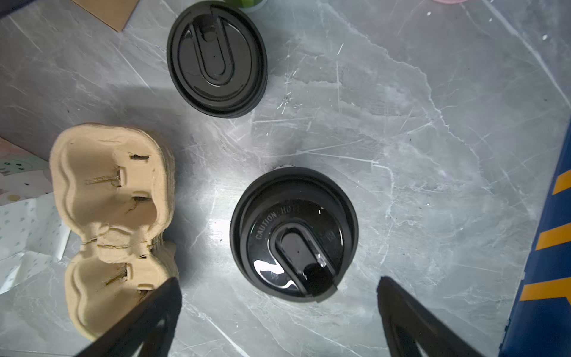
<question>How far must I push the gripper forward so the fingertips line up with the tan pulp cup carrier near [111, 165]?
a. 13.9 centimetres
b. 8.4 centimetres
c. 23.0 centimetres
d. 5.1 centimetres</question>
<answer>a. 13.9 centimetres</answer>
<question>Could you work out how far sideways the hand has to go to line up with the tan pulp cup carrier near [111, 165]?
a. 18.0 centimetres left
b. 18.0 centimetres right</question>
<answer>a. 18.0 centimetres left</answer>
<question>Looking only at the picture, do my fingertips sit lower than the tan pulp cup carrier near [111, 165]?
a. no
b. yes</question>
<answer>b. yes</answer>
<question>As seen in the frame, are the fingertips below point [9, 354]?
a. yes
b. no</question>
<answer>b. no</answer>
